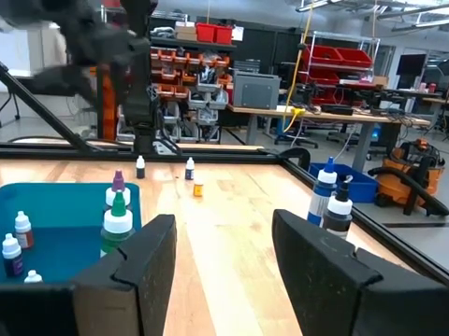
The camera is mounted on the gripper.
Is it an upward or downward move in the gripper's image to point at the bottle at (12, 251)?
Down
The distance from the gripper fingertips to the green cap at (118, 206) is what? No need to be exact.
21 cm
my fingertips and the black cap at (342, 189), less than 81 cm apart?
Yes
How far must the arm move sideways so the gripper is aligned with the bottle at (12, 251)? No need to be exact.
21 cm left
How far does the arm still need to advance before the fingertips are even with the bottle at (12, 251)? No need to be exact.
18 cm
